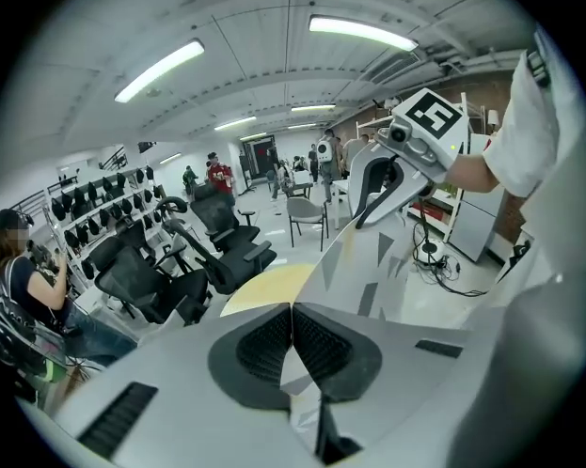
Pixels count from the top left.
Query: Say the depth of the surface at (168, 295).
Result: 97.4 centimetres
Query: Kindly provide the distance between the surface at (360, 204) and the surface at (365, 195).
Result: 1.3 centimetres
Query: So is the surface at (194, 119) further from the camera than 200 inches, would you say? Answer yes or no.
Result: no
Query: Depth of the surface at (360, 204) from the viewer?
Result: 15.3 centimetres
